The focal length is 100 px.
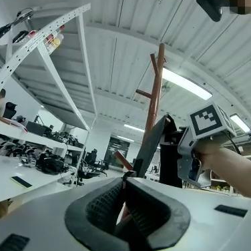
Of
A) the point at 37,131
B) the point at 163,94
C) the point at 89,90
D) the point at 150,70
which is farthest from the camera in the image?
the point at 163,94

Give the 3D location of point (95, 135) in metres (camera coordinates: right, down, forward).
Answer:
(-1.578, 0.546, 5.201)

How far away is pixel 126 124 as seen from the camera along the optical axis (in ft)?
14.881

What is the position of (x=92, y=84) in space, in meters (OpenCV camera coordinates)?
(-1.010, -1.274, 2.913)

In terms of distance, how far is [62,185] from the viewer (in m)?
1.595

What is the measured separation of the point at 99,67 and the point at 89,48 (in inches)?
21.12

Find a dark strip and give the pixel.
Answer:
[137,239]

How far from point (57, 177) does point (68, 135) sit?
557 mm

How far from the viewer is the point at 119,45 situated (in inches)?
62.90

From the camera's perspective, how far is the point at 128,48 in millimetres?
1629

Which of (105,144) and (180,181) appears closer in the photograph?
(180,181)

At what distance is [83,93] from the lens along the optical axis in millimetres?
1510

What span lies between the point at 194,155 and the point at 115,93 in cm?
316.6

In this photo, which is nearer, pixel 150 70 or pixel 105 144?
pixel 150 70

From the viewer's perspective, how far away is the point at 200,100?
229.3cm

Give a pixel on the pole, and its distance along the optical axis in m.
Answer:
(156, 93), 0.360 m

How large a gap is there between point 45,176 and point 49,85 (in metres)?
0.899

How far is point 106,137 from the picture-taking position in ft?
17.347

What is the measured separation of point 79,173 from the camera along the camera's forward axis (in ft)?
7.274
